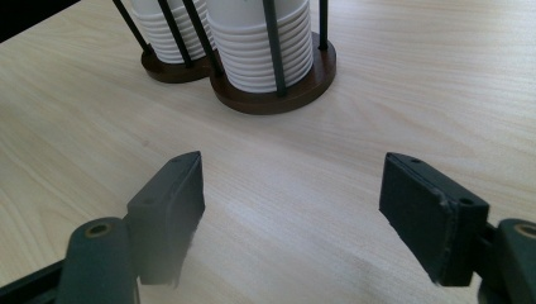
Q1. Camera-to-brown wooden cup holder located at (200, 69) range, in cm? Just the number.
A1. 24.8

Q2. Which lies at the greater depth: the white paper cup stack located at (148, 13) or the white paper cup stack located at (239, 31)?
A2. white paper cup stack located at (148, 13)

